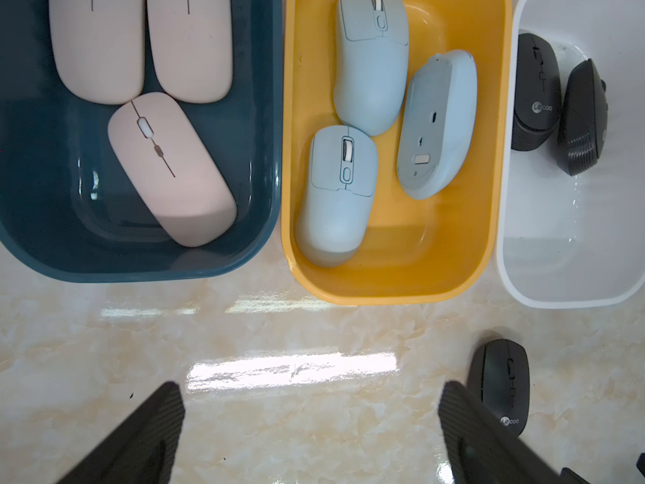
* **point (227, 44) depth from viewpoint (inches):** 8.6
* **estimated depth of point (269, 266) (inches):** 10.5
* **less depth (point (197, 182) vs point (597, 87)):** point (197, 182)
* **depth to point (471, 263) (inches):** 9.5
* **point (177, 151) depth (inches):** 8.5
